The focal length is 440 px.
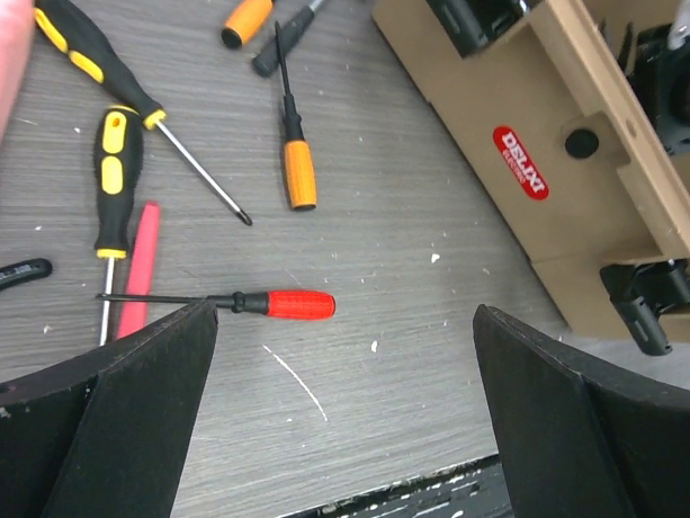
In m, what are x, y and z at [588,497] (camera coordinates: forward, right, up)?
(0.079, 0.045, -0.044)

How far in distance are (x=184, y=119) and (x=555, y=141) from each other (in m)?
0.295

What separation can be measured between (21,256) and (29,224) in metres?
0.021

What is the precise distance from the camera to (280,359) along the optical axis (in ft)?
1.114

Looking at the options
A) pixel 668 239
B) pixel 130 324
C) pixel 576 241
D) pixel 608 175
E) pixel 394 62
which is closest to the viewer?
pixel 130 324

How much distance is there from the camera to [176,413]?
11.5 cm

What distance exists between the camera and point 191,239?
325 mm

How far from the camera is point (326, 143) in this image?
1.272ft

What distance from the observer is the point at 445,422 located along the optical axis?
39.6 centimetres

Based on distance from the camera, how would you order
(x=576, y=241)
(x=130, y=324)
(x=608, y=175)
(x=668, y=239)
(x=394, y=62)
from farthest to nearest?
1. (x=394, y=62)
2. (x=576, y=241)
3. (x=608, y=175)
4. (x=668, y=239)
5. (x=130, y=324)

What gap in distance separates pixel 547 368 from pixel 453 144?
0.390m

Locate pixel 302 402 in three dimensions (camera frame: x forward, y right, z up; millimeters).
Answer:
(342, -33, -111)

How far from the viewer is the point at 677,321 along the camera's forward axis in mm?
353

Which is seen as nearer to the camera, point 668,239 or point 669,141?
point 668,239

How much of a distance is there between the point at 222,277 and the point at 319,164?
0.420 feet

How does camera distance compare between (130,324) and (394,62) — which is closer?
(130,324)

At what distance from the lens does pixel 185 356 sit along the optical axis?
0.121 m

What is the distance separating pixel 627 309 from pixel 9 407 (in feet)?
1.156

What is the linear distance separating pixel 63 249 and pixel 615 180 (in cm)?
40.0

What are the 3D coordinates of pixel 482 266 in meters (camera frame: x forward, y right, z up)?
(0.444, 0.139, -0.007)

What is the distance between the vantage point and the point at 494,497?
0.406 meters

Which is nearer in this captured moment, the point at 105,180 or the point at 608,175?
the point at 105,180

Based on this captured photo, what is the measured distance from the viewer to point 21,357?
269 mm
